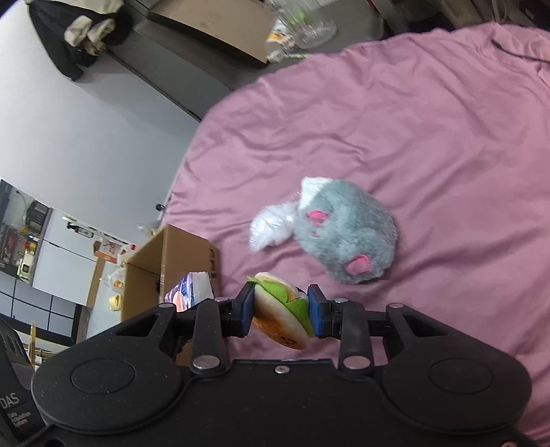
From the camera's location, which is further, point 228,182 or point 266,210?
point 228,182

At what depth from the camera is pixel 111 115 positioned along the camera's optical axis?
43.76 inches

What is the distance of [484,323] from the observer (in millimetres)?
144

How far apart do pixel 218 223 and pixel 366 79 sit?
0.319 metres

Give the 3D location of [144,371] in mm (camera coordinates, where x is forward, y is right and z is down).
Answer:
(48, -33, 35)

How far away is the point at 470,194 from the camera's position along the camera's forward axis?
18.5 centimetres

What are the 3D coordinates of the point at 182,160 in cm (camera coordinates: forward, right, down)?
(152.0, -63.6, -42.5)

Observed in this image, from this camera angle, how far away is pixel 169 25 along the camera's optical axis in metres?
0.500

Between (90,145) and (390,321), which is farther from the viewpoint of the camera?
(90,145)

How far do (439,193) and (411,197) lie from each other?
2.9 centimetres

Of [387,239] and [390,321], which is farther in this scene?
[387,239]

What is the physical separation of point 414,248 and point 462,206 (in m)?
0.061

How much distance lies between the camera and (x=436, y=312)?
0.564 ft

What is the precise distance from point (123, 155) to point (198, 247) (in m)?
1.244

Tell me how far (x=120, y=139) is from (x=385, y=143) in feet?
4.720

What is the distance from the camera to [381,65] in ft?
0.980

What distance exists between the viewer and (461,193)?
191 mm

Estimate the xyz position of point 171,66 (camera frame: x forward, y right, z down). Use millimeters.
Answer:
(1107, -604, -870)

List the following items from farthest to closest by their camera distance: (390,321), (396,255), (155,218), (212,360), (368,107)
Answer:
(155,218), (368,107), (396,255), (390,321), (212,360)

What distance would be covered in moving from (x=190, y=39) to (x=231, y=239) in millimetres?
605

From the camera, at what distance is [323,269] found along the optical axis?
0.835ft

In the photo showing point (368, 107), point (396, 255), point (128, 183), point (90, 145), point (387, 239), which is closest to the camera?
point (387, 239)

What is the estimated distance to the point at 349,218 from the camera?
0.621 ft
